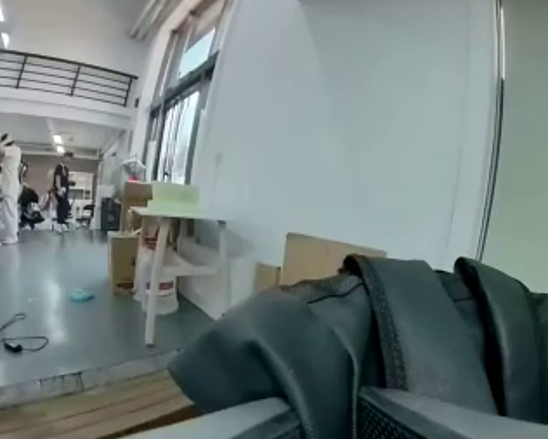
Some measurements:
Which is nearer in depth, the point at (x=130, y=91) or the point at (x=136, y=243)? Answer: the point at (x=136, y=243)
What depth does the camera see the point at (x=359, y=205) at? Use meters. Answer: 1.20 m
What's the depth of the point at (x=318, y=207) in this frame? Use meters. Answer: 1.39 m
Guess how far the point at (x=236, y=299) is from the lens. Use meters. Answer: 1.65 m
